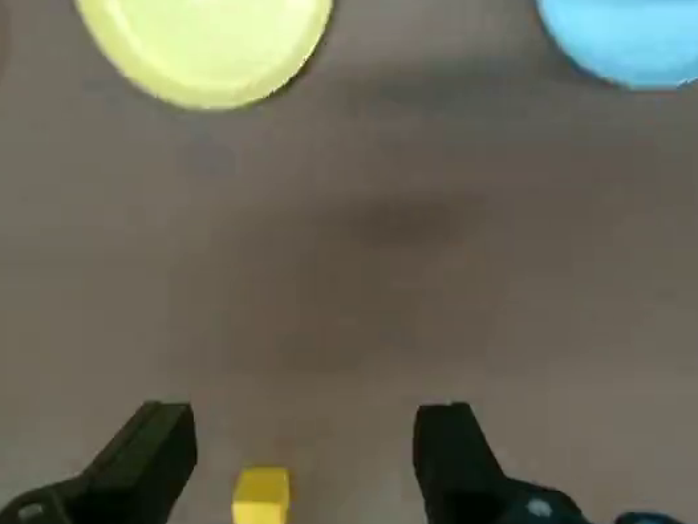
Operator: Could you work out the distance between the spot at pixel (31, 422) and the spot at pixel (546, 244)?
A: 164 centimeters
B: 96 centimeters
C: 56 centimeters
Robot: C
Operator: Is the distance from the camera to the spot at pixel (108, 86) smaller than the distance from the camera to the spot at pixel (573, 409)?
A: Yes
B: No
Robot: A
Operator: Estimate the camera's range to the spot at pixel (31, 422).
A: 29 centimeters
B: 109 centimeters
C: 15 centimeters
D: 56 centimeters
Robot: D
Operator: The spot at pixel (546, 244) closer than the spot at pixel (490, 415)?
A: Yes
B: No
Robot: A
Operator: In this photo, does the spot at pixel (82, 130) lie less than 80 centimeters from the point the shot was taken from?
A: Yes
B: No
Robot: A
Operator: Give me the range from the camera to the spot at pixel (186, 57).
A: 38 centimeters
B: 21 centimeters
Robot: A
